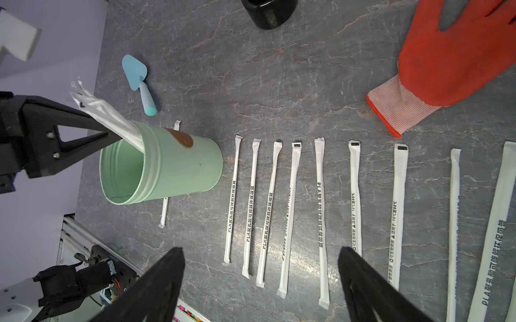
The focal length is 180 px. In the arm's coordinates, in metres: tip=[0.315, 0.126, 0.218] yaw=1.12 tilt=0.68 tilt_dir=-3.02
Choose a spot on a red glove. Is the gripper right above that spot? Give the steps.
Red glove: pixel (461, 55)
Spot straight below the gripper: (313, 203)
Error right in the picture ≈ 0.173 m
Error up in the picture ≈ 0.173 m
Picture right, in the arm's axes = (cos(yaw), sin(yaw)) = (cos(1.12), sin(1.12)) = (0.436, 0.900)
Picture up, in the arm's axes = (-sin(yaw), cos(yaw)) = (-0.900, 0.436)
Move = error right × picture right + error up × picture up = 0.173 × (0.436, 0.900) + 0.173 × (-0.900, 0.436) = (-0.080, 0.231) m
Goal = tip + move = (0.315, 0.126) + (-0.080, 0.231) = (0.235, 0.357) m
Distance to move = √((-0.080)² + 0.231²) = 0.244 m
Lined up (within 0.02 m)? 0.244 ≥ 0.02, so no
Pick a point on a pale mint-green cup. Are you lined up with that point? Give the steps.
Pale mint-green cup: pixel (173, 167)
Spot straight below the gripper: (313, 203)
Error right in the picture ≈ -0.176 m
Error up in the picture ≈ 0.050 m
Picture right, in the arm's axes = (cos(yaw), sin(yaw)) = (cos(1.12), sin(1.12)) = (0.436, 0.900)
Picture up, in the arm's axes = (-sin(yaw), cos(yaw)) = (-0.900, 0.436)
Move = error right × picture right + error up × picture up = -0.176 × (0.436, 0.900) + 0.050 × (-0.900, 0.436) = (-0.122, -0.137) m
Goal = tip + move = (0.315, 0.126) + (-0.122, -0.137) = (0.193, -0.011) m
Distance to move = √((-0.122)² + (-0.137)²) = 0.183 m
Lined up (within 0.02 m)? 0.183 ≥ 0.02, so no
